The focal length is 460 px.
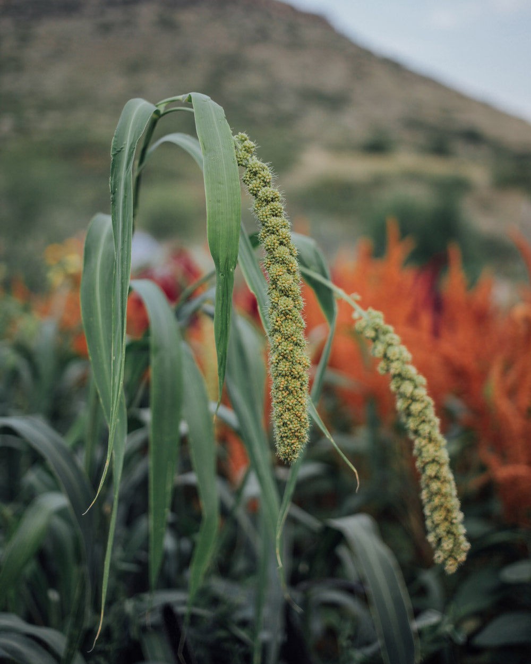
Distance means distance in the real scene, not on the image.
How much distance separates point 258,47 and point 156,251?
3178 centimetres

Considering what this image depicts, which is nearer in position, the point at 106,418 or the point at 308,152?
the point at 106,418

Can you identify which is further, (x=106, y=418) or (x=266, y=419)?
(x=266, y=419)

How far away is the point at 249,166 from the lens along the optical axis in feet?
1.44

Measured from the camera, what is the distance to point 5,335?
2.23 metres

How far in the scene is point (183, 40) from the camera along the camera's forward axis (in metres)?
24.4

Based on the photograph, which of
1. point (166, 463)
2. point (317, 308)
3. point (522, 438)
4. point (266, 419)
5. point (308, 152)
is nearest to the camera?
point (166, 463)

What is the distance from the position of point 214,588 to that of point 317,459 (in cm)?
76

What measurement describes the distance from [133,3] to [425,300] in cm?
1476

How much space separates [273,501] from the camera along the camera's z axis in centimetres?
63

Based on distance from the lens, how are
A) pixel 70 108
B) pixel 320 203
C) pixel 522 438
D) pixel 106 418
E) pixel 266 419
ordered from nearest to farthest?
pixel 106 418 < pixel 522 438 < pixel 266 419 < pixel 70 108 < pixel 320 203

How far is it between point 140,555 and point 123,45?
1821 cm

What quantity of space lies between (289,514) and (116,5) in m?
14.3

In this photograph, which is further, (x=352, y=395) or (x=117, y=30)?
(x=117, y=30)

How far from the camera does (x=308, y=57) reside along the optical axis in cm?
3064

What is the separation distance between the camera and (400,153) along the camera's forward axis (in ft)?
89.4

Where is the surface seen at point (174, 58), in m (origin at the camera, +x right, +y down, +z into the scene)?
(-4.51, -13.62, 22.75)

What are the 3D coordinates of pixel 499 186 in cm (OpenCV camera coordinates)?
(1136, -708, 2220)

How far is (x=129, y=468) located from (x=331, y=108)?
3121 centimetres

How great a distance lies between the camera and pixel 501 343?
1.22 meters

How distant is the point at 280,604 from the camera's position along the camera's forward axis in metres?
0.87

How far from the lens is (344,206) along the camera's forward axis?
938 inches

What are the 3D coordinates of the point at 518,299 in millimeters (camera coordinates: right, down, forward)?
(849, -108, 1533)
